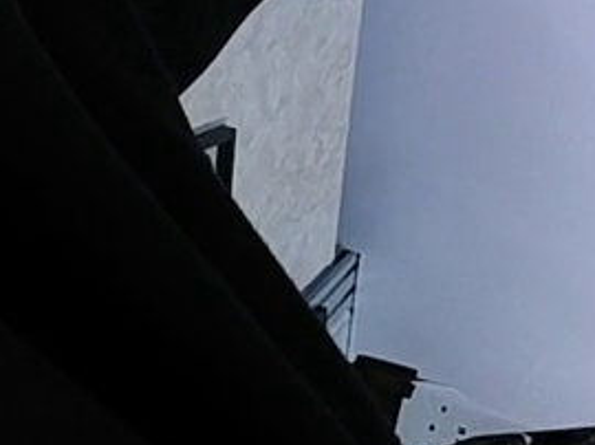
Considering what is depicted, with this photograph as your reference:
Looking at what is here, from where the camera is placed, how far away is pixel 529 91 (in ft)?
2.45

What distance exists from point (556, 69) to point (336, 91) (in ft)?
0.75

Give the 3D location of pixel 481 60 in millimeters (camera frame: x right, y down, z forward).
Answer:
(186, -165, 759)

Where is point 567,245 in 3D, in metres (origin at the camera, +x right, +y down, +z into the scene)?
(0.283, 0.027, 0.779)

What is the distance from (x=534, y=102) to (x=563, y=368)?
0.998 feet

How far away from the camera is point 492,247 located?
2.677 ft

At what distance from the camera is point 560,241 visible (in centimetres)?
78.2

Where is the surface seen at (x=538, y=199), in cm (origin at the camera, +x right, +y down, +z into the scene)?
(25.1, -2.3, 77.8)

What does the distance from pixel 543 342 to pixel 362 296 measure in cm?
21.6

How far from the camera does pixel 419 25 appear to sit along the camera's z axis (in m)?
0.77

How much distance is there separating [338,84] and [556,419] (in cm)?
46.6

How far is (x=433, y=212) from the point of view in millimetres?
831

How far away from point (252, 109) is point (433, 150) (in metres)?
0.32

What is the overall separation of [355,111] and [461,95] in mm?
119

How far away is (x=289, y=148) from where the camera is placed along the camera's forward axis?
63.2cm

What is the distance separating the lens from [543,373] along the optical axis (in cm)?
83.5

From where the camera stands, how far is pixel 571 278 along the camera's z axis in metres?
0.79

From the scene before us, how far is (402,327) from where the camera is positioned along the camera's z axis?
892 millimetres
